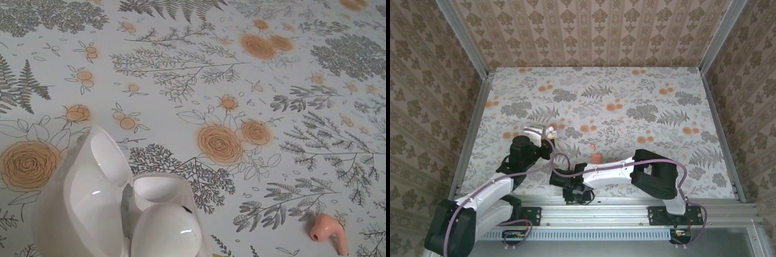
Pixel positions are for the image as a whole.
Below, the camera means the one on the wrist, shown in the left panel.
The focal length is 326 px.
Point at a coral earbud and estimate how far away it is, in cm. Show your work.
Pixel: (329, 233)
Opposite edges: (313, 222), (347, 241)
Size in pixels = √((347 − 313)² + (241 − 222)²) = 39 px
Actual size ≈ 2.6 cm
Distance = focal length × actual size ÷ size in pixels = 326 × 2.6 ÷ 39 = 21.7 cm
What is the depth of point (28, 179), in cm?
20.9
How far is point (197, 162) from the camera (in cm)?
25.2
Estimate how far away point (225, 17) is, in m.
0.404
